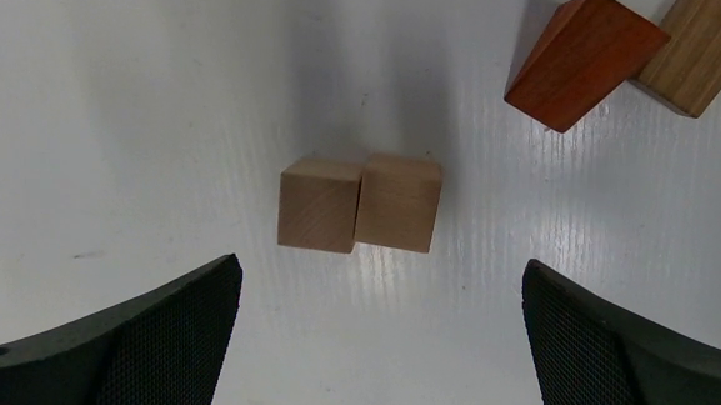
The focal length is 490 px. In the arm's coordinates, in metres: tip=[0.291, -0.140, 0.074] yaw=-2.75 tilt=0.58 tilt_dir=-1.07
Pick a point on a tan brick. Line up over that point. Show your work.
Tan brick: at (717, 21)
Going straight down, the gripper lands at: (390, 228)
Error right in the picture ≈ 0.116 m
Error up in the picture ≈ 0.077 m
Picture right, in the arm's axes = (cos(yaw), sin(yaw)) = (cos(-2.75), sin(-2.75)) = (-0.924, -0.382)
Picture up, in the arm's axes = (-sin(yaw), cos(yaw)) = (0.382, -0.924)
Move = error right × picture right + error up × picture up = 0.116 × (-0.924, -0.382) + 0.077 × (0.382, -0.924) = (-0.078, -0.115) m
Target = tip + move = (0.291, -0.140) + (-0.078, -0.115) = (0.213, -0.255) m
Distance to move = √((-0.078)² + (-0.115)²) = 0.139 m
Lined up before moving (within 0.02 m)? 0.139 ≥ 0.02, so no
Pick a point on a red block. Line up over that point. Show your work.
Red block: at (585, 59)
Going straight down, the gripper lands at: (390, 228)
Error right in the picture ≈ 0.066 m
Error up in the picture ≈ 0.063 m
Picture right, in the arm's axes = (cos(yaw), sin(yaw)) = (cos(-2.75), sin(-2.75)) = (-0.924, -0.382)
Picture up, in the arm's axes = (-sin(yaw), cos(yaw)) = (0.382, -0.924)
Move = error right × picture right + error up × picture up = 0.066 × (-0.924, -0.382) + 0.063 × (0.382, -0.924) = (-0.037, -0.083) m
Target = tip + move = (0.291, -0.140) + (-0.037, -0.083) = (0.254, -0.223) m
Distance to move = √((-0.037)² + (-0.083)²) = 0.091 m
Lined up before moving (within 0.02 m)? 0.091 ≥ 0.02, so no
